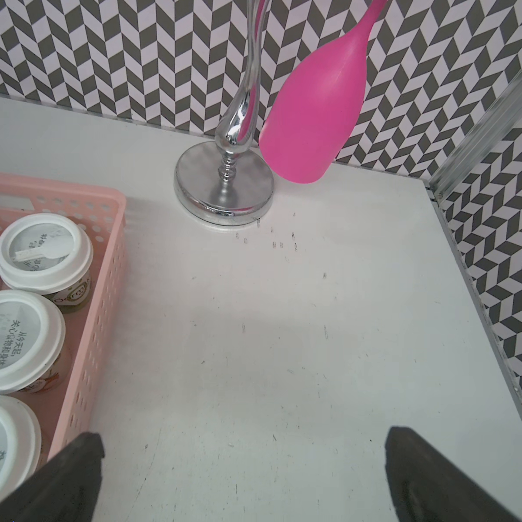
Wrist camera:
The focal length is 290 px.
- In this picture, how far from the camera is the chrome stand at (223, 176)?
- From where the picture was taken, the chrome stand is about 41.6 centimeters away.
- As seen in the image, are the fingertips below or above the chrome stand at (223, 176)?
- The fingertips appear below the chrome stand at (223, 176) in the image.
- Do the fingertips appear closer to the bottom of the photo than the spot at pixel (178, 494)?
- No.
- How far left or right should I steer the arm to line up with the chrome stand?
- To be in line with the chrome stand, the fingertips should slide 0.7 centimeters left.
